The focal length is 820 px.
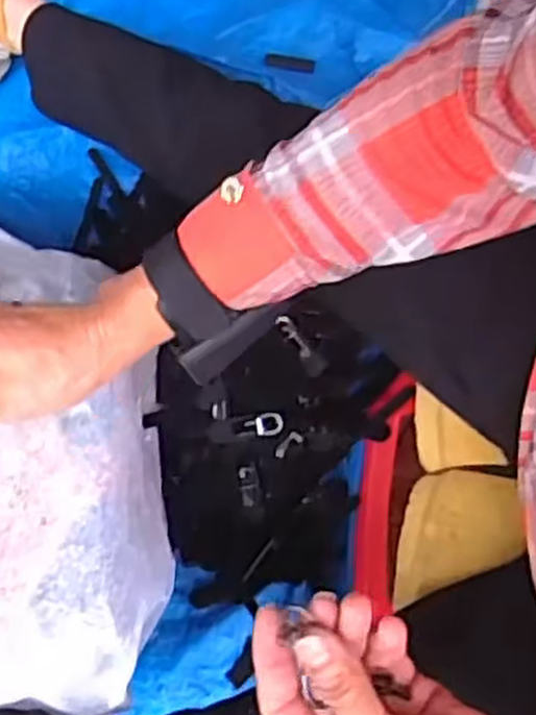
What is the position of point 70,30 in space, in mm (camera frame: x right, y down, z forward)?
(-184, -307, 732)

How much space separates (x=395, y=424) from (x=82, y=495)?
1.070 ft

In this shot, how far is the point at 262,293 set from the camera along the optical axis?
1.345 feet

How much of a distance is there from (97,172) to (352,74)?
1.016 ft

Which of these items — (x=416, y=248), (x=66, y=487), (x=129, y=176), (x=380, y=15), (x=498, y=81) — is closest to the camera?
(x=498, y=81)

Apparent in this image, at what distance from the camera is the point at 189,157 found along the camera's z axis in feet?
2.270

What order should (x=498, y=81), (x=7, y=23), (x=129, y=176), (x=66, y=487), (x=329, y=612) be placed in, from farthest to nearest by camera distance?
(x=129, y=176)
(x=7, y=23)
(x=66, y=487)
(x=329, y=612)
(x=498, y=81)

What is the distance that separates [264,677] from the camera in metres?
0.385

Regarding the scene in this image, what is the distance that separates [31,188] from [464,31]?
0.591m

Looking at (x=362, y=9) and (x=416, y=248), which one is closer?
(x=416, y=248)

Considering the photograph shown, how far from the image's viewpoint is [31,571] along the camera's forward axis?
1.710ft

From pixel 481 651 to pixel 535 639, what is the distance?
0.033 metres

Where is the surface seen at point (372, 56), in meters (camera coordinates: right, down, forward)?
(0.117, -0.340, 0.919)

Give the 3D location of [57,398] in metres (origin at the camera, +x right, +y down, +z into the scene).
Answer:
(-0.107, 0.021, 0.413)

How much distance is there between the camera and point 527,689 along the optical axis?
511 mm

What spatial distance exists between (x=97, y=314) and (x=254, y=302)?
0.081 metres

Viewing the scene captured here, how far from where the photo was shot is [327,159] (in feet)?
1.231

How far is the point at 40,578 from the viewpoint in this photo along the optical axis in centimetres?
52.1

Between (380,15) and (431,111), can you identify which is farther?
(380,15)

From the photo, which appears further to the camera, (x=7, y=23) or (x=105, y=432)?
(x=7, y=23)

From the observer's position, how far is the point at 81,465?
0.540 meters

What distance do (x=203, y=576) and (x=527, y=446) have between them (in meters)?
0.393

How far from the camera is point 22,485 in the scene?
21.09 inches
